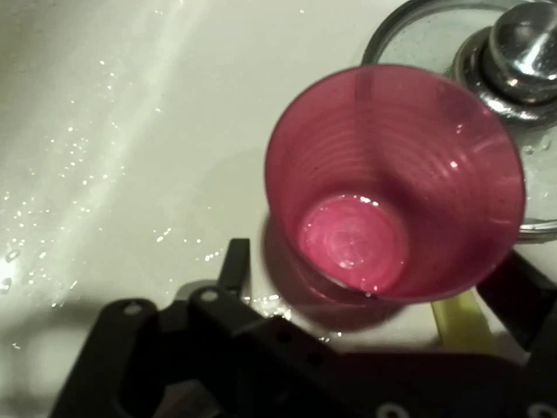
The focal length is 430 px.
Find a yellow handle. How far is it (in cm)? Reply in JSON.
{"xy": [463, 323], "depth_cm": 18.9}
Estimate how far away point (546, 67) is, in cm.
18.0
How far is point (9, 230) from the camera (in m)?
0.198
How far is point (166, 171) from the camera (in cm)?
21.3
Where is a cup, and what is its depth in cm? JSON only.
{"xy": [353, 246], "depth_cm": 19.7}
